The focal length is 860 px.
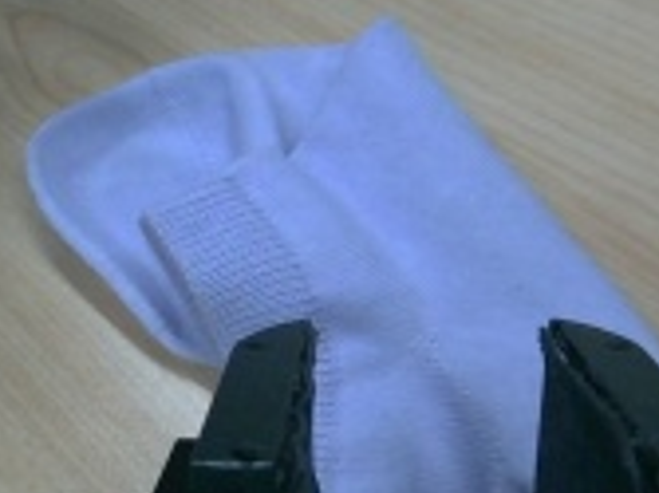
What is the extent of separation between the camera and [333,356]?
0.139m

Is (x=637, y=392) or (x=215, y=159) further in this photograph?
(x=215, y=159)

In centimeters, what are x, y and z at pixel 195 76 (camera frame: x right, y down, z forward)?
(-2.7, -3.4, 17.8)

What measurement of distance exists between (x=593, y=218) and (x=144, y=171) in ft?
0.288

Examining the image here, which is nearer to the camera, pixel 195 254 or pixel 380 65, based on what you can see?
pixel 195 254

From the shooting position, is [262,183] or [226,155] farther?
[226,155]

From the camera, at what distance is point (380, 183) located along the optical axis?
6.17 inches

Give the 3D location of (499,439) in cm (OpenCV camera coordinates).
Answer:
(2.6, 3.0, 13.0)

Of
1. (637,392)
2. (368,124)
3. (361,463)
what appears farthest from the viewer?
(368,124)

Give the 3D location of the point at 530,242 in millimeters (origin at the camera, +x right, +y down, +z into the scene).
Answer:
(34, 0, 146)

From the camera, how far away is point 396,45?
17.1 cm

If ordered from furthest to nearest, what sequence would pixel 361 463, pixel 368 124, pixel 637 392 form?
pixel 368 124 → pixel 361 463 → pixel 637 392

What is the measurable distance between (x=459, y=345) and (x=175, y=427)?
49mm

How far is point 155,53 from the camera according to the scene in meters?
0.198

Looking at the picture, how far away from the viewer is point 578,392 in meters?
0.083

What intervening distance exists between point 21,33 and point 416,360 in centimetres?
12.4

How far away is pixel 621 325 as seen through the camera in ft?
0.447

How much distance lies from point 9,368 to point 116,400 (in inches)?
0.81

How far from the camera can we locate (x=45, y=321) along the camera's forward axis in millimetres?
156

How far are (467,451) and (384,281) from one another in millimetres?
32

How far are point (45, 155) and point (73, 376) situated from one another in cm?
4.4

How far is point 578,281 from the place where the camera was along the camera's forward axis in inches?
5.62

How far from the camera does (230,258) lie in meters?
0.137
